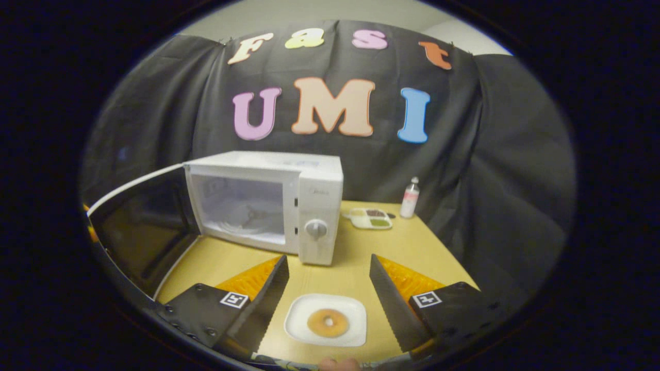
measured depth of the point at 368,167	76.1 cm.
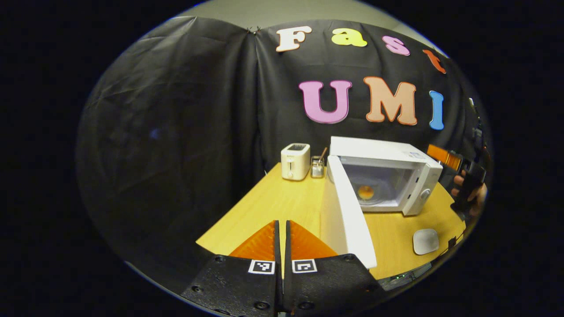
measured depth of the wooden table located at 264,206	51.4 cm.
